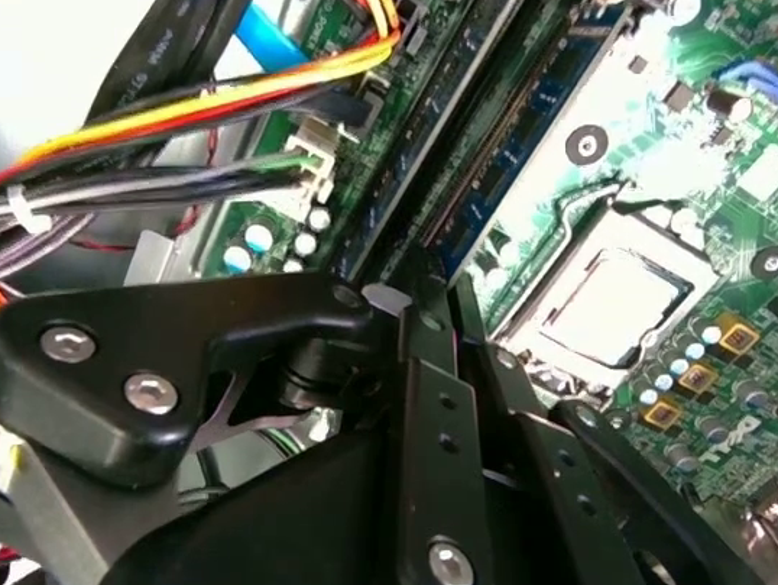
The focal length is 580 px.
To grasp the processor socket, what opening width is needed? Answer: 5.3 centimetres
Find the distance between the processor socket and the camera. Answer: 17.4 centimetres
